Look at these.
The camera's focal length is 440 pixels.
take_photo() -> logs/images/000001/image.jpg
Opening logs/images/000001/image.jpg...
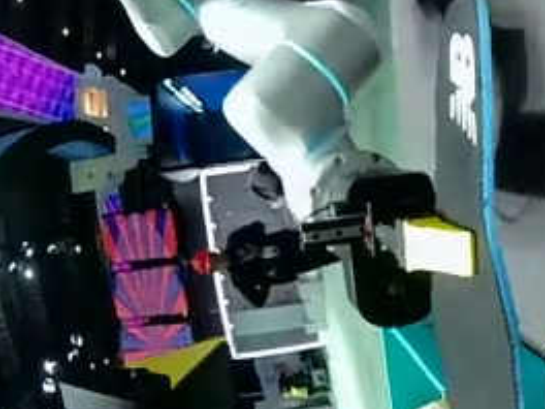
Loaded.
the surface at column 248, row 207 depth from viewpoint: 22.1 feet.
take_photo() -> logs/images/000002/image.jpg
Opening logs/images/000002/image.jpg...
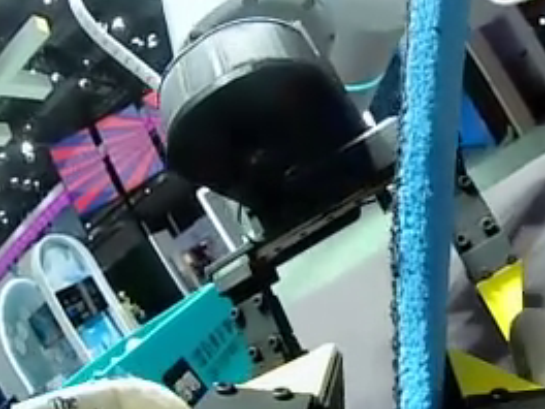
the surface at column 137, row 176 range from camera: 20.7 feet.
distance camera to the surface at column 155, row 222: 20.8 feet.
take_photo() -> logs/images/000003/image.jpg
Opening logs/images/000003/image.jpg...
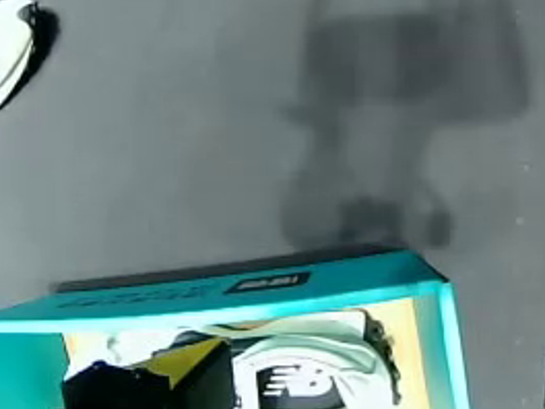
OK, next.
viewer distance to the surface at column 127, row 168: 1.3 feet.
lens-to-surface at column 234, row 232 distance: 1.2 feet.
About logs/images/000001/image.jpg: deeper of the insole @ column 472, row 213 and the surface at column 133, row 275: The surface at column 133, row 275.
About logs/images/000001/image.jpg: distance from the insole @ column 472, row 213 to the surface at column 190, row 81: 21.8 feet.
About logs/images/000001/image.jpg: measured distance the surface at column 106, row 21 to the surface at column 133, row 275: 12.8 feet.
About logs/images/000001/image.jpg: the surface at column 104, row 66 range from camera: 20.9 feet.
